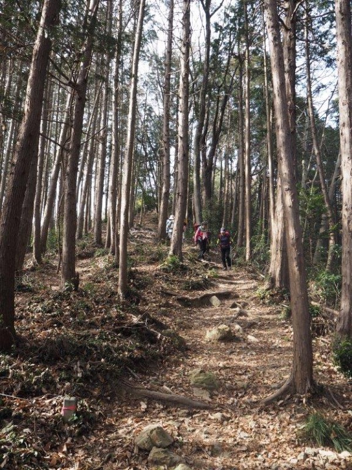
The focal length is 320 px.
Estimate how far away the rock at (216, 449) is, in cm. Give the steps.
Endpoints: (216, 442), (216, 456)
Real span ≈ 16.5 cm
Span in the image = 456 - 442 = 14 px
Distance = focal length * real span / span in the image = 320 * 16.5 / 14 = 377.1 cm
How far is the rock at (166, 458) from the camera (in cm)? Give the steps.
Endpoints: (148, 455), (181, 460)
Real span ≈ 37.9 cm
Span in the image = sqrt((181 - 148)^2 + (460 - 455)^2) = 33 px
Distance = focal length * real span / span in the image = 320 * 37.9 / 33 = 367.5 cm
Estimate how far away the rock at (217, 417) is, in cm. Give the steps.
Endpoints: (211, 414), (224, 420)
Real span ≈ 21.0 cm
Span in the image = sqrt((224 - 211)^2 + (420 - 414)^2) = 14 px
Distance = focal length * real span / span in the image = 320 * 21.0 / 14 = 480.0 cm
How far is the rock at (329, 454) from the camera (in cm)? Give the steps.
Endpoints: (318, 451), (337, 457)
Real span ≈ 23.2 cm
Span in the image = sqrt((337 - 318)^2 + (457 - 451)^2) = 20 px
Distance = focal length * real span / span in the image = 320 * 23.2 / 20 = 371.2 cm
